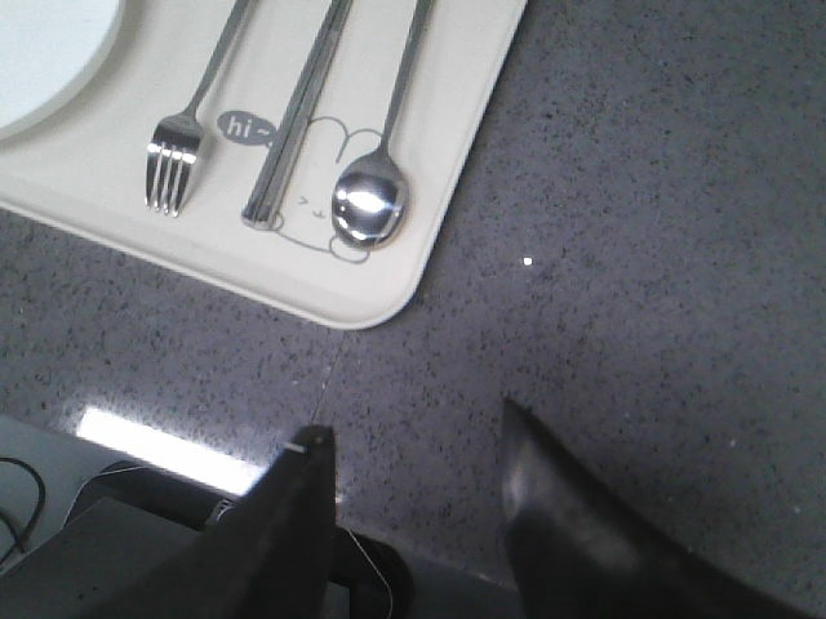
### To grab the fork at pixel (178, 134), should the gripper head right or left in the camera's view?
Left

### If tape were laid horizontally from the left edge of the picture, which would it reach using less tape, the fork at pixel (178, 134) or the spoon at pixel (371, 194)?
The fork

